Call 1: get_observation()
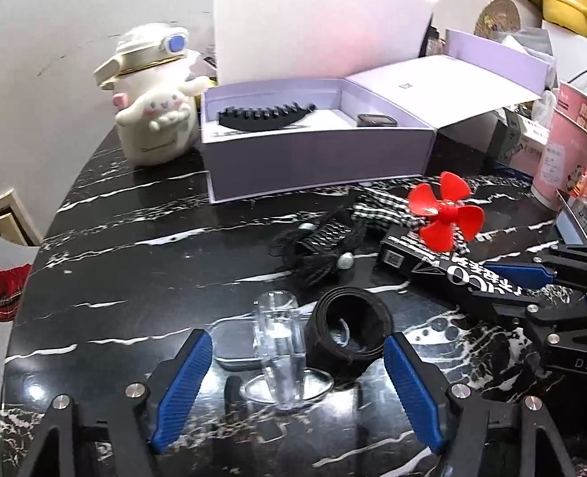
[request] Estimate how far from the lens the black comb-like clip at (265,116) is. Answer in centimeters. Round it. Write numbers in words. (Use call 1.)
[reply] thirty-three centimetres
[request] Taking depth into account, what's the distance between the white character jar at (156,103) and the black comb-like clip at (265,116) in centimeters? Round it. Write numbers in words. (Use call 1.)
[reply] fourteen centimetres
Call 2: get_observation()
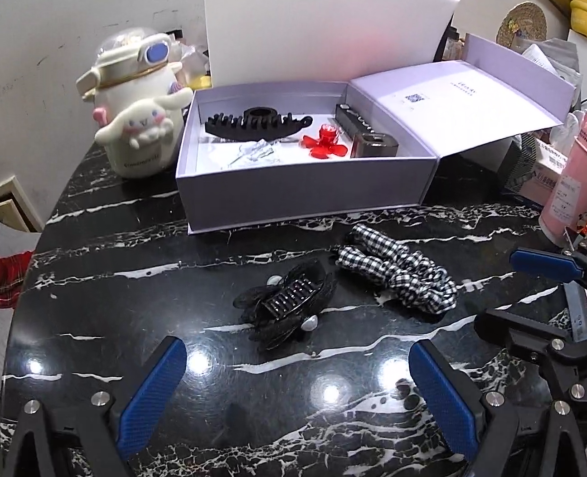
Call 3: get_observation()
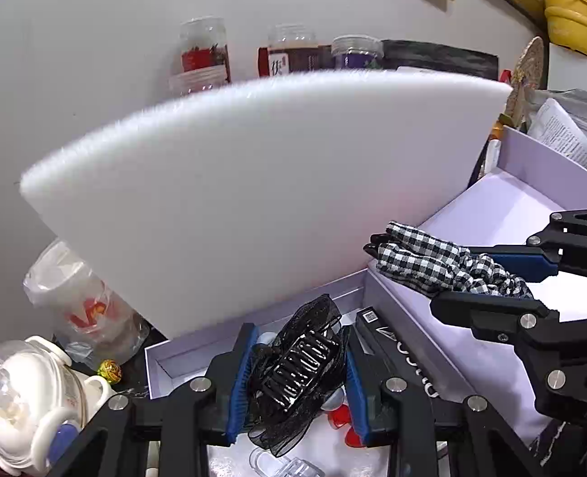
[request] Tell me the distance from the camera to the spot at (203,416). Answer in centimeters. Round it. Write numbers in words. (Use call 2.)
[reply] thirteen centimetres
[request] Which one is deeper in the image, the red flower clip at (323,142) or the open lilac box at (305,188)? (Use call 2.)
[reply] the red flower clip
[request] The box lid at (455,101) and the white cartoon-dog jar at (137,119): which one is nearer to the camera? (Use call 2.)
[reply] the white cartoon-dog jar
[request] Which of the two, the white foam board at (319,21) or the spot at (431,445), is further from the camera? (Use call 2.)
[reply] the white foam board at (319,21)
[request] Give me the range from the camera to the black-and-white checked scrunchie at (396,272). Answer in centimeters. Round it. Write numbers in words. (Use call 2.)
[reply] eighteen centimetres
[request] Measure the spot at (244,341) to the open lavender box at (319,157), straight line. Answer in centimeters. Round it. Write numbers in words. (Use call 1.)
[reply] sixteen centimetres
